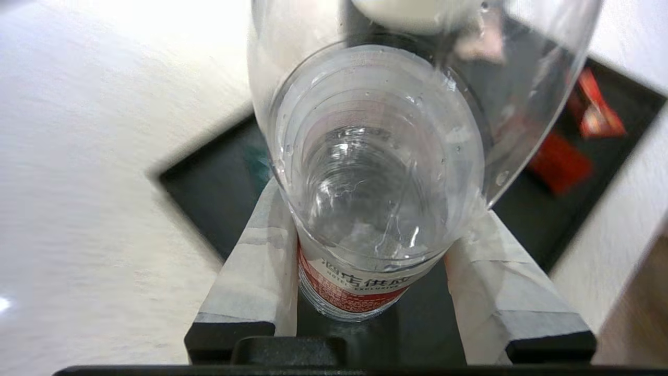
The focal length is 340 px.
Q1. Which sits in front relative to the camera, the spot at (406,316) or the tray located at (209,194)?
A1. spot at (406,316)

Q2. The spot at (635,256) from the tray located at (209,194), distance in inches? Leave out the unit.
A2. 13.1

Q3. Quick one: depth of the spot at (185,256) in inches? Leave out the unit.
A3. 9.9

Q4. Straight-line distance, the spot at (59,85) to the spot at (406,316) in inches? Leave out the unit.
A4. 15.2

Q5. Compare the spot at (392,341) with the spot at (59,85): which one is closer to the camera?
A5. spot at (392,341)

Q6. Estimate how far from the lens the spot at (635,256) is. (in inches) Leave out the unit.
A6. 10.0

Q7. If you stretched a string from the spot at (209,134) straight to the spot at (36,117), how long would it be in inches? Leave out the unit.
A7. 6.6

